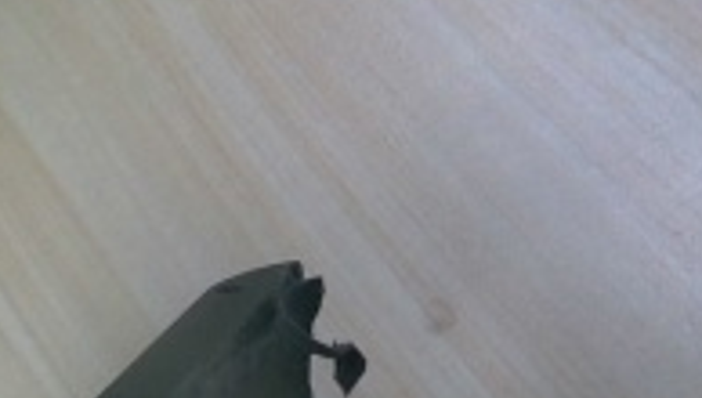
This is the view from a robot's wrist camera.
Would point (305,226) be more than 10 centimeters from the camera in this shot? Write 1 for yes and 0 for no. 1
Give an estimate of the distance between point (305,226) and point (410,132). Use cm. 2.7 centimeters.
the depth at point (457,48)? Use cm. 15.4 centimeters.
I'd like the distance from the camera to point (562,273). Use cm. 13.3 centimeters.
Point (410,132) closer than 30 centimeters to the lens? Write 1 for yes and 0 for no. 1
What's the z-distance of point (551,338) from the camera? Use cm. 13.0 centimeters.
